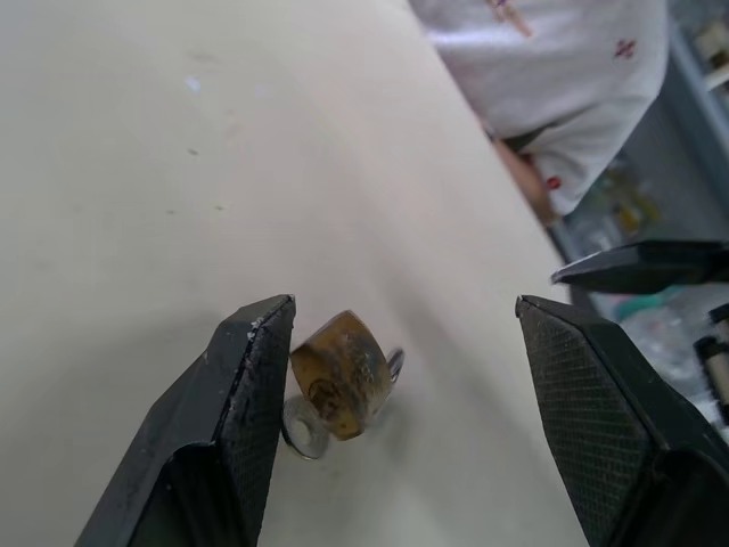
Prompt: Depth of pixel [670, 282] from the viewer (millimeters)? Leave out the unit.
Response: 183

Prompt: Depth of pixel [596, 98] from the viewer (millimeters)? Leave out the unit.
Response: 618

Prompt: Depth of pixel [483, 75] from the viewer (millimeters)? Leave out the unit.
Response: 621

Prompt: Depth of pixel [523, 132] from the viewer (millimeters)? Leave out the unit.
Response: 674

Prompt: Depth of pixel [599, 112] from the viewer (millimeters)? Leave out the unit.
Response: 632

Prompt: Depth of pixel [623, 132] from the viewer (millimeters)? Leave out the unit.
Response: 649

